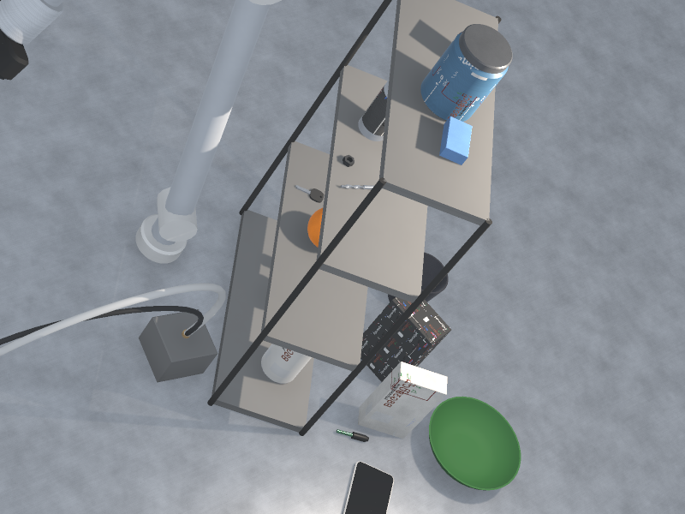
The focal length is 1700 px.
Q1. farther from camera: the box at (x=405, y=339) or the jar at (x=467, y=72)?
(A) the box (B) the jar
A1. A

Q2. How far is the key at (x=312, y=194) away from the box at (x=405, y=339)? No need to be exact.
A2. 1 ft

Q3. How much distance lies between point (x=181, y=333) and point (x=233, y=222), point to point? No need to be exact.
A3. 1 ft

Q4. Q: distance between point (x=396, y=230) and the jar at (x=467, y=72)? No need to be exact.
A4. 1 ft

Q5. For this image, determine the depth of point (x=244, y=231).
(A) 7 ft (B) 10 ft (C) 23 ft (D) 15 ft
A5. B

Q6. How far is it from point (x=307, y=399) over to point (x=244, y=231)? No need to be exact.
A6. 1 ft

